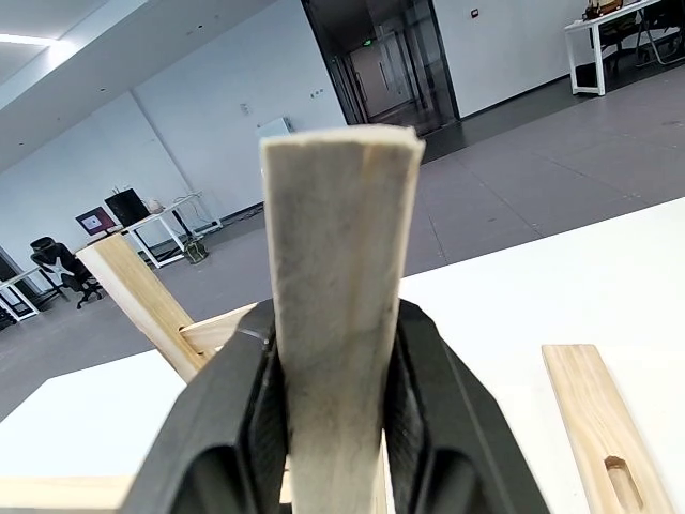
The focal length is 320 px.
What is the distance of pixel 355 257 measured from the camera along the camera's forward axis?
59 mm

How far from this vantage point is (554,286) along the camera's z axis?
0.344 m

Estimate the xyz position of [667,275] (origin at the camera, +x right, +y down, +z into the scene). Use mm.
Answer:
(301, -1, 297)

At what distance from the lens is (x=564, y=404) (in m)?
0.223

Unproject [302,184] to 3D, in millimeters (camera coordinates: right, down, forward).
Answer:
(-7, -16, 56)

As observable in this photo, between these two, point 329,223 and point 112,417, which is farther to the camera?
point 112,417

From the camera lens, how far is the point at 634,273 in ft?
1.035

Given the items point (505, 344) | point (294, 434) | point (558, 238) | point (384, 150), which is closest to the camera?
point (384, 150)

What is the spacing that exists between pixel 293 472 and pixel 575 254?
41.2cm

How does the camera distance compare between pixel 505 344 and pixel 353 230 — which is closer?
pixel 353 230

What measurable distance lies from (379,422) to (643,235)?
1.428 ft

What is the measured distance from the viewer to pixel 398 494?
0.067 meters

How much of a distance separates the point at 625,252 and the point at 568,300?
0.096m

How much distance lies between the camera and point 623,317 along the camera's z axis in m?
0.279

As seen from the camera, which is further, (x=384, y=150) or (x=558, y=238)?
(x=558, y=238)

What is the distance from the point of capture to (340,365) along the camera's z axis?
6.7 centimetres

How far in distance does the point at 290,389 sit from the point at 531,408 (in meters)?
0.243

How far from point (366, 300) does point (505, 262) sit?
405mm

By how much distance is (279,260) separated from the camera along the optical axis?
60 millimetres

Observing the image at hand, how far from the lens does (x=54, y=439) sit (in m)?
0.481

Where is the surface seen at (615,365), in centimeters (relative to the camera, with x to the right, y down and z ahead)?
(20.9, 6.8, 24.6)

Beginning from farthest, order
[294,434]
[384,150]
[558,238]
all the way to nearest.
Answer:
1. [558,238]
2. [294,434]
3. [384,150]

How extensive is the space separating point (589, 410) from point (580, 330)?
93 mm
